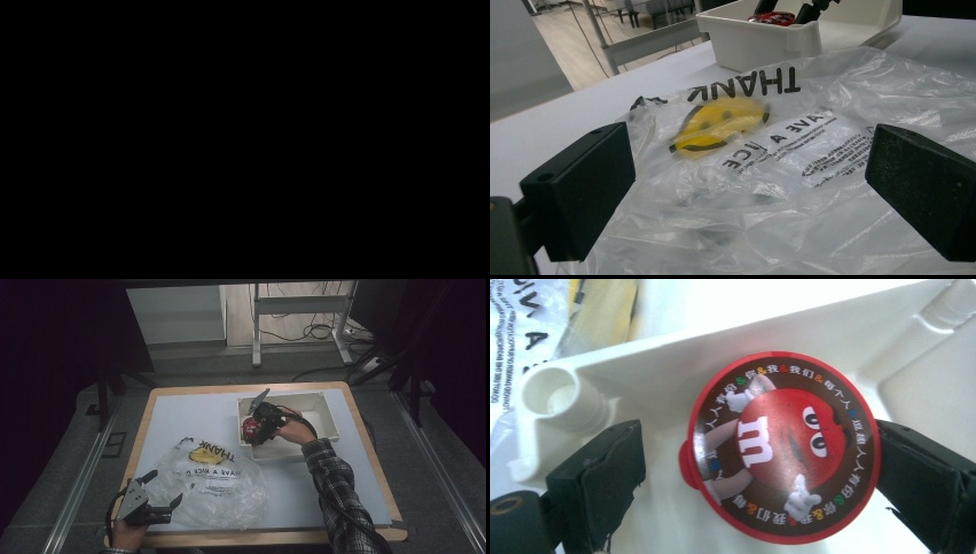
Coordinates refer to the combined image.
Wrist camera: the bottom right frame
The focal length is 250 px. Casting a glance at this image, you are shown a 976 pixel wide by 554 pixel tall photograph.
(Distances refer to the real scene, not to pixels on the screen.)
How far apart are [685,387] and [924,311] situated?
0.397 feet

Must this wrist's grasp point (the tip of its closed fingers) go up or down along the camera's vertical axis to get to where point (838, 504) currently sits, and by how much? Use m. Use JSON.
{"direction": "down", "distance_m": 0.021}

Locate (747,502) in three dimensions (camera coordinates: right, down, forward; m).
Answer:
(0.004, 0.026, 0.075)

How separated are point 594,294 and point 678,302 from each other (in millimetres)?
72

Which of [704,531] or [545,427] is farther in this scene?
[704,531]

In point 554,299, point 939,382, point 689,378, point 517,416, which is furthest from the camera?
point 554,299

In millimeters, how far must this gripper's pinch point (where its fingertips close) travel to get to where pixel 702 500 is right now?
58

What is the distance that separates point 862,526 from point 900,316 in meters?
0.116

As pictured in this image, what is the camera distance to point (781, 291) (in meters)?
0.194

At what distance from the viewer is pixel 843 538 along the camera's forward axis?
14.3cm

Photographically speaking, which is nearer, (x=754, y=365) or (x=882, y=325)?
(x=754, y=365)

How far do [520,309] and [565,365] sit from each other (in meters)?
0.144

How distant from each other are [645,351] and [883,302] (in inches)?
3.88

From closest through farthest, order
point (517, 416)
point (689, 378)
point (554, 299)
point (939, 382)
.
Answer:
point (517, 416)
point (689, 378)
point (939, 382)
point (554, 299)

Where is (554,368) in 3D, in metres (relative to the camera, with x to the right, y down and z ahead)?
(-0.056, -0.015, 0.078)

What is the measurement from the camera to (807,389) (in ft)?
0.284

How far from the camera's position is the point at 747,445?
0.079m

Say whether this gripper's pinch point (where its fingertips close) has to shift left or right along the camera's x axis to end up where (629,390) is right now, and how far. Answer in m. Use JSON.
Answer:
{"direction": "left", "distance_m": 0.050}

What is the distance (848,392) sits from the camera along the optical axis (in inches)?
3.46

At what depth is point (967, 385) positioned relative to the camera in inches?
4.94

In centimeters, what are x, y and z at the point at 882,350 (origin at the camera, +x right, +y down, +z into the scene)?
(8.9, -3.9, 14.7)

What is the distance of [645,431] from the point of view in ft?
0.461

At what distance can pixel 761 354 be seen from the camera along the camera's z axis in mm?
89

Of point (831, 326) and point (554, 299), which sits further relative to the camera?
point (554, 299)

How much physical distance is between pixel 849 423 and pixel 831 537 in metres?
0.091

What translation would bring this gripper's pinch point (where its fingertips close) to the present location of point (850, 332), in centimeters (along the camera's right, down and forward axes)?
(4.7, -4.6, 0.5)

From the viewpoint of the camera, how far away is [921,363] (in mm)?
143
